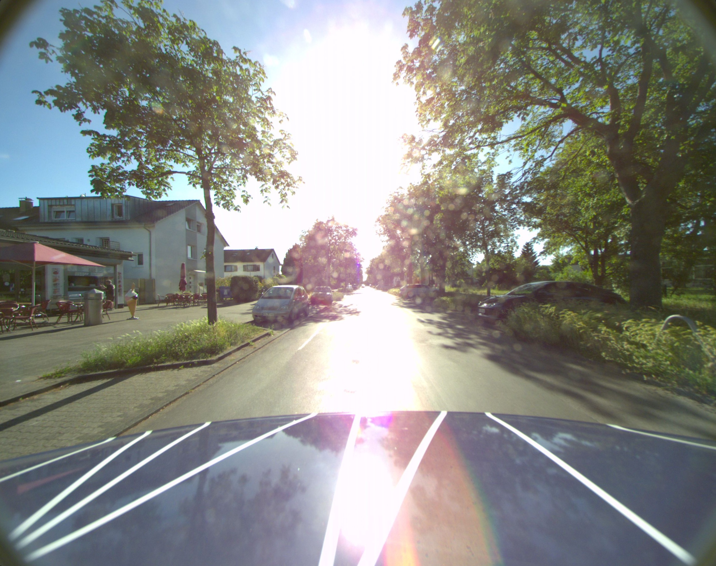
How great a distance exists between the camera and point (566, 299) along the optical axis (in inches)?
340

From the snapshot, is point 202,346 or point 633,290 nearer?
point 202,346

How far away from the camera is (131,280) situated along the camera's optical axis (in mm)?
18274

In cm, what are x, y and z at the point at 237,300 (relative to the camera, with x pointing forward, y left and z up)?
(2010, 970, -116)

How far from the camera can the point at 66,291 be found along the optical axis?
12.4 m

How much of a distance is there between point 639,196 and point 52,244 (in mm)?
22578

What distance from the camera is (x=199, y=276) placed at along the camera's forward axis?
25.5 m

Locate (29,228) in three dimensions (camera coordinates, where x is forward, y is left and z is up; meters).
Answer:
(20.12, 26.44, 4.54)

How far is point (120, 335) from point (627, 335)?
13.3 m

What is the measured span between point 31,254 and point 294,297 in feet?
29.4

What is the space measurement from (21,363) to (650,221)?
1478cm

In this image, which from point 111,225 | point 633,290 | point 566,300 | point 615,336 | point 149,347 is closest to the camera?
point 615,336

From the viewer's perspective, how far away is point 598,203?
1300cm

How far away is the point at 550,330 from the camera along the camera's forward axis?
5.51 meters

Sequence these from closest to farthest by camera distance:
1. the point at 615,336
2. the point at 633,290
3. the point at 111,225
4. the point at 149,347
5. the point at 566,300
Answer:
the point at 615,336 → the point at 149,347 → the point at 633,290 → the point at 566,300 → the point at 111,225

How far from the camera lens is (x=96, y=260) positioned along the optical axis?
44.4 ft

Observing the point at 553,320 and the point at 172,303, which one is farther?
the point at 172,303

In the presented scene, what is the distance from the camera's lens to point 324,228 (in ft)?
88.0

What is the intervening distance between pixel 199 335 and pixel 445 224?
1266cm

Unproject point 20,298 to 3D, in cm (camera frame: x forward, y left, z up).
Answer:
(1083, 1459, -53)

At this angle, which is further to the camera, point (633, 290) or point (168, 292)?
point (168, 292)

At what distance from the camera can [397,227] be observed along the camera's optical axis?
20883 mm

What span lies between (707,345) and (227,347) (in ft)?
28.0
